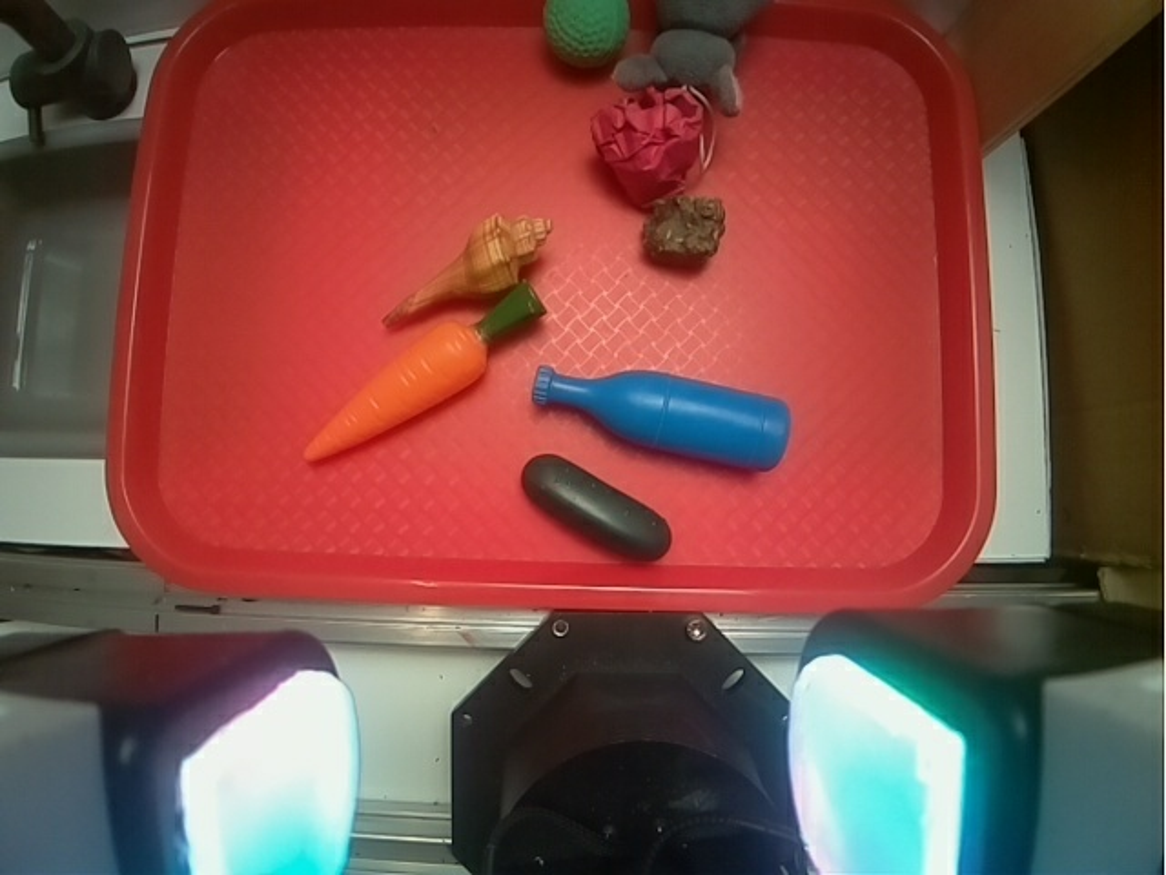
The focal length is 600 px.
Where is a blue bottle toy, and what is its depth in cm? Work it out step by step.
Pixel: (662, 411)
Edges: (534, 383), (788, 440)
Size in pixels = sqrt((788 - 534)^2 + (440 - 383)^2) = 260 px
True size: about 11.1 cm
Distance = focal length * true size / size in pixels = 600 * 11.1 / 260 = 25.6 cm
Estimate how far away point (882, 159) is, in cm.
28.5
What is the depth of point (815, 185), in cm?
28.4
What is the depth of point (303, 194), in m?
0.287
